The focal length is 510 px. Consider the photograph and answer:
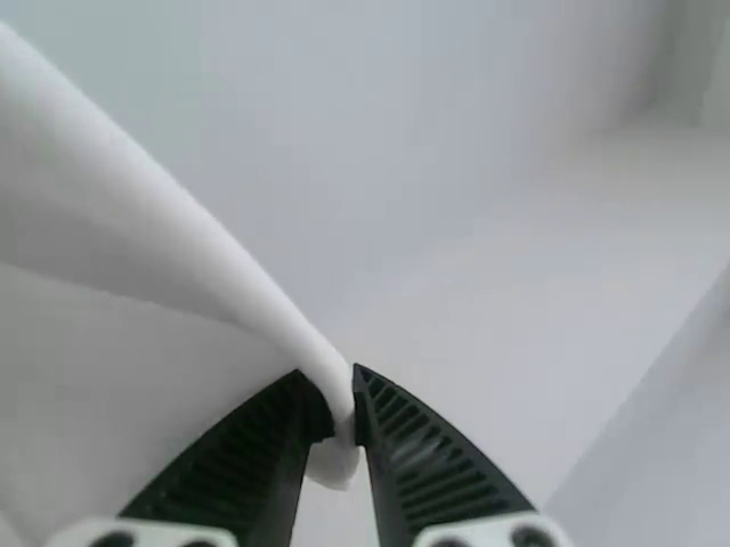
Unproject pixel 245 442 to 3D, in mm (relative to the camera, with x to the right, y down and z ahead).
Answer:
(-24, 32, 96)

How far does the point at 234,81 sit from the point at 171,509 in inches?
12.66

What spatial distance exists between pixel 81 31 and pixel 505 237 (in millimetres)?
486

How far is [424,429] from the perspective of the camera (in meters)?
0.100

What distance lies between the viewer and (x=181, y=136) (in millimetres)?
338

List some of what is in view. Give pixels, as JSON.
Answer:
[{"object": "white shirt", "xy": [127, 228]}]

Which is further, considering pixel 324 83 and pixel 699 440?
pixel 699 440

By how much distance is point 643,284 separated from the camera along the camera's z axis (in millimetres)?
579

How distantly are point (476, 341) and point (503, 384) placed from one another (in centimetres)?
5.4

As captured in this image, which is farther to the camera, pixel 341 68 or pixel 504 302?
pixel 504 302

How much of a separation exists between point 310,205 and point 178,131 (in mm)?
134

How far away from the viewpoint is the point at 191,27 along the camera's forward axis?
0.314 m

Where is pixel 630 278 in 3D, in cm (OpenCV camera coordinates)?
(28.7, 0.5, 58.5)

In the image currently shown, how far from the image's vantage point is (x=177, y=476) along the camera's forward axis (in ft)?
0.279

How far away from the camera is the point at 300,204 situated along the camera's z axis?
0.435m

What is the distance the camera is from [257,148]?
1.252 feet

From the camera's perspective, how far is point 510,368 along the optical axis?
0.502 metres

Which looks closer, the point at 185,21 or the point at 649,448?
the point at 185,21
